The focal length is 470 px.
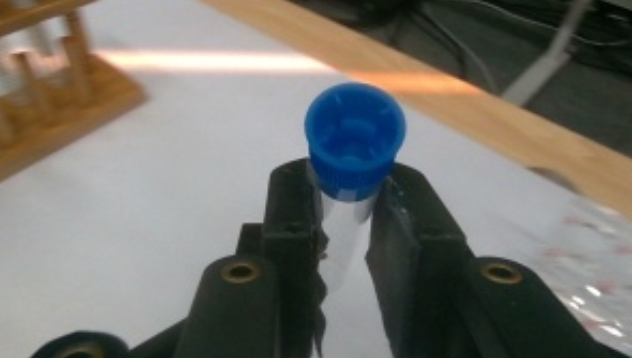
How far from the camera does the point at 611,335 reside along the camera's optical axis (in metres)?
0.263

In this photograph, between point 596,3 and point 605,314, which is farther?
point 596,3

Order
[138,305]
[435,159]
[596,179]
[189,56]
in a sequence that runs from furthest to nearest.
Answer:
[189,56] → [596,179] → [435,159] → [138,305]

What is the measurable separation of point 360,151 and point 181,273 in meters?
0.227

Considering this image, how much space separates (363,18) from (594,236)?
4.913 ft

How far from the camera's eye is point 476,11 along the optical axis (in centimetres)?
184.9

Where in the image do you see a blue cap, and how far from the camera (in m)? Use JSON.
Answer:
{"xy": [354, 144], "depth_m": 0.070}

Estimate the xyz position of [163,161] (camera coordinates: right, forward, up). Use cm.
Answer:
(-11.0, 33.1, 1.2)

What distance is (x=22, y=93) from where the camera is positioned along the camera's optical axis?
336 mm

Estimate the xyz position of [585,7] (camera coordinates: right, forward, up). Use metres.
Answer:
(0.819, 1.437, 0.521)

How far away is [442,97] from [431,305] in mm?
390

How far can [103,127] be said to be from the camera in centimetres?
35.0

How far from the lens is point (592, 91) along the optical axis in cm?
153.5

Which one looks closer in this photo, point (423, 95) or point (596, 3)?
point (423, 95)

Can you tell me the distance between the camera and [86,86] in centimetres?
33.3

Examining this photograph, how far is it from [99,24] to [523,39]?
1652 millimetres

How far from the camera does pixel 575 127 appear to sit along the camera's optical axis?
140.4 centimetres

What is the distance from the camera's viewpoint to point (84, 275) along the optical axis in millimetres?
266
